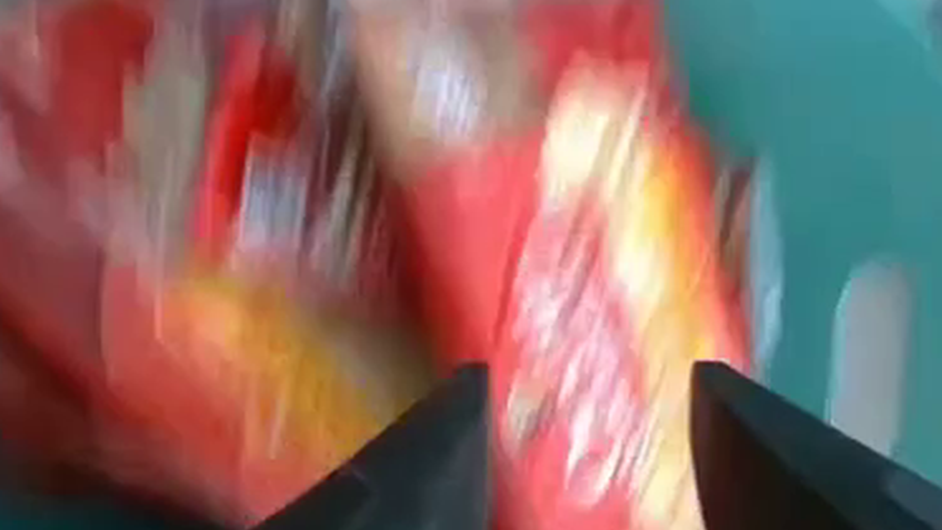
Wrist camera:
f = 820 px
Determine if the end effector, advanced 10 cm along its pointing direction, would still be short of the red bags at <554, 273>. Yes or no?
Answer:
no
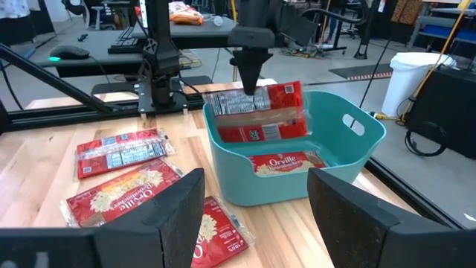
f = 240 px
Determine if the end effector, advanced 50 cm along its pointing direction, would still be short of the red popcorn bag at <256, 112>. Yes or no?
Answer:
no
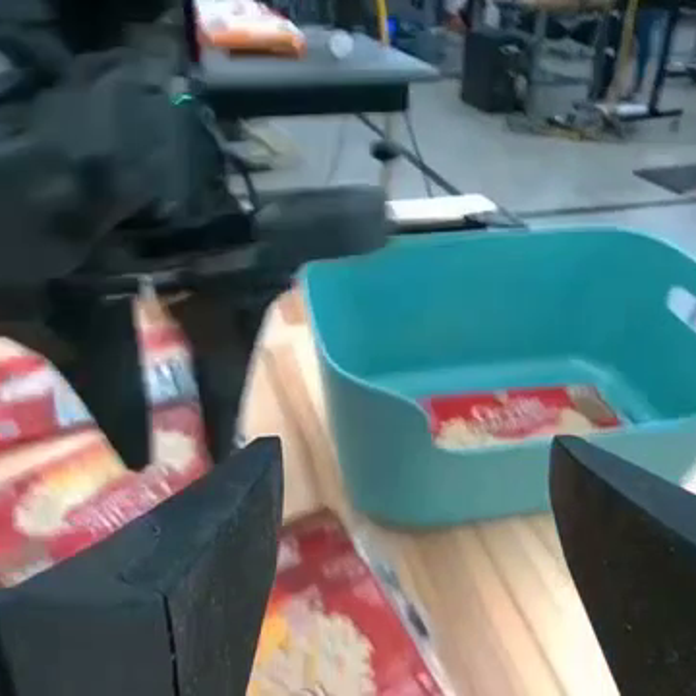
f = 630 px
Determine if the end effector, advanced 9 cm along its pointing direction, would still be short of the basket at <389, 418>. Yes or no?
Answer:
yes
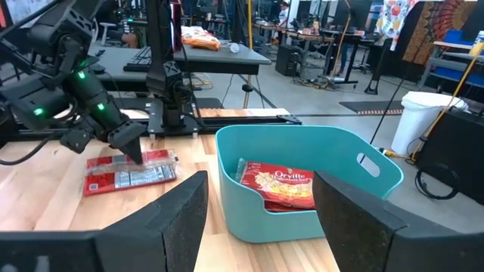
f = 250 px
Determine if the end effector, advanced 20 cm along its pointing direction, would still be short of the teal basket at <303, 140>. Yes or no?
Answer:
yes
